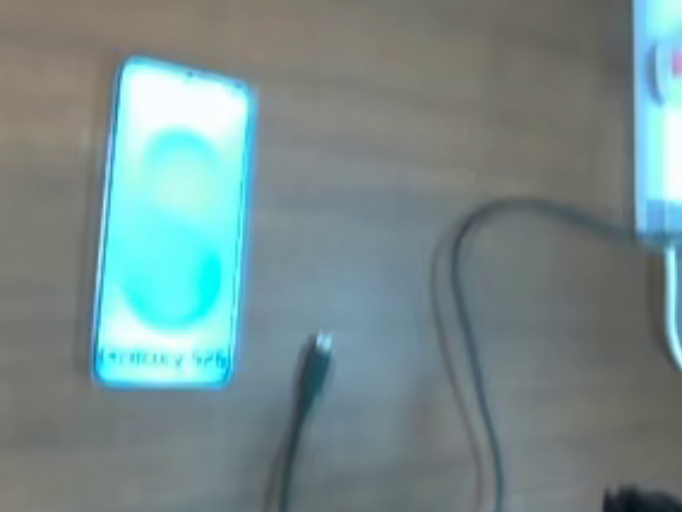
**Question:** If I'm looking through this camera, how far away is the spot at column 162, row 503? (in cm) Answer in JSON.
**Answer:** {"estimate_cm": 35.3}

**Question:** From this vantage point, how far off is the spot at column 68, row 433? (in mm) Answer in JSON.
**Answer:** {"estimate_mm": 326}

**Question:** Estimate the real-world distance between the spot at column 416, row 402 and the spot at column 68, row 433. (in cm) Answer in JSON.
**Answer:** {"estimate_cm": 20.3}

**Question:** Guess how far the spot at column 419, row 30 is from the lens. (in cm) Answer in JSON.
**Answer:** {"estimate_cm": 46.1}

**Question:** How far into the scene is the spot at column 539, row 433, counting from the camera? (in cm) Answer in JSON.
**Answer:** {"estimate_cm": 51.6}

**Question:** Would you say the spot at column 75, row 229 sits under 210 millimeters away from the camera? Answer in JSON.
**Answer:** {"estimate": false}

